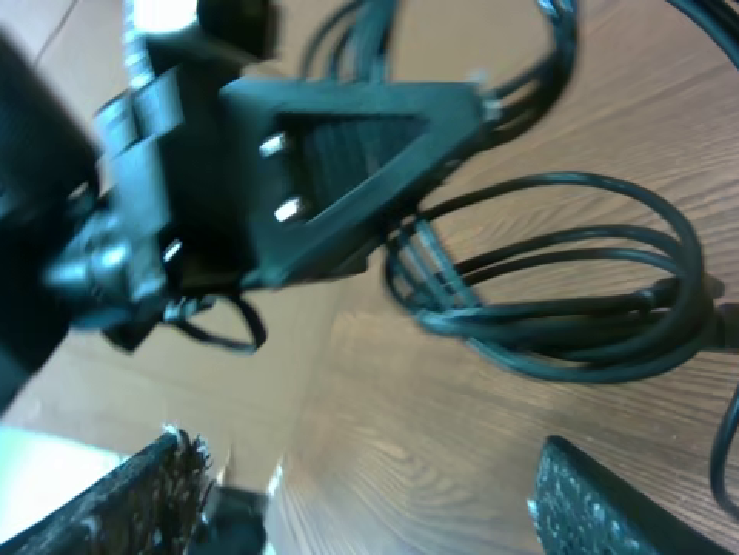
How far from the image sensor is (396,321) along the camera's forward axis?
740 mm

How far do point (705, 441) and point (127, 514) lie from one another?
31.7 cm

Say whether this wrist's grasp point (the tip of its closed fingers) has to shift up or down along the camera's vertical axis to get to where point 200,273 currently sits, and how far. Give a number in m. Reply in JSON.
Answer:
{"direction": "up", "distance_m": 0.036}

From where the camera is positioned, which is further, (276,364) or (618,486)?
(276,364)

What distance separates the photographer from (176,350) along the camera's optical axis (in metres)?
0.930

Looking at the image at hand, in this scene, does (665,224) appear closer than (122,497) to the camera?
No

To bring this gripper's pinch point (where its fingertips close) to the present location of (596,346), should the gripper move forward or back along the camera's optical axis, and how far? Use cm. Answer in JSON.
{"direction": "forward", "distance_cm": 4.5}

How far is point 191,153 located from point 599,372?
5.35 inches

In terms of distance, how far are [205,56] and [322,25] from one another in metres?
0.668

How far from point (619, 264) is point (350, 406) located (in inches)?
19.61

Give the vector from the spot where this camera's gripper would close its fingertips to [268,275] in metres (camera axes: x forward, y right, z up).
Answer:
(0.059, -0.032, 0.035)

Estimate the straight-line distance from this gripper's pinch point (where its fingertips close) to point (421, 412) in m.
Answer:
0.503

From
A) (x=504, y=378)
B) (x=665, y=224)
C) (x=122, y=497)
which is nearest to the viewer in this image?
(x=122, y=497)

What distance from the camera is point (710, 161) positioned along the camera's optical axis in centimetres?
34.8

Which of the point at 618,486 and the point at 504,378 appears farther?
the point at 504,378

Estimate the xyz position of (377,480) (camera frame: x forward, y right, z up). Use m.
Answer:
(0.612, 0.010, -0.247)

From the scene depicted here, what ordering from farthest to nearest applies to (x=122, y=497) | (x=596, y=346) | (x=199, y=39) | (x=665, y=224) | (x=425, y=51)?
(x=425, y=51), (x=665, y=224), (x=199, y=39), (x=596, y=346), (x=122, y=497)

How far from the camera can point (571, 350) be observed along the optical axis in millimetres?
141

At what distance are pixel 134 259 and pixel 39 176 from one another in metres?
0.078

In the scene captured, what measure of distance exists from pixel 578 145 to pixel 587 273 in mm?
152

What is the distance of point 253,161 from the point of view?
0.507 feet

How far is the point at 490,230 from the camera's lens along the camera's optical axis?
59.0 cm

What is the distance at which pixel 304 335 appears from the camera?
1.012 meters

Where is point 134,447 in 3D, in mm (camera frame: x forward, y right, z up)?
(895, -419, -304)

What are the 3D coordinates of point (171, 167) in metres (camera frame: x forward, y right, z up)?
(0.147, -0.058, 0.032)

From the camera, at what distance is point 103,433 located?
87.8 centimetres

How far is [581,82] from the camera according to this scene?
52.9cm
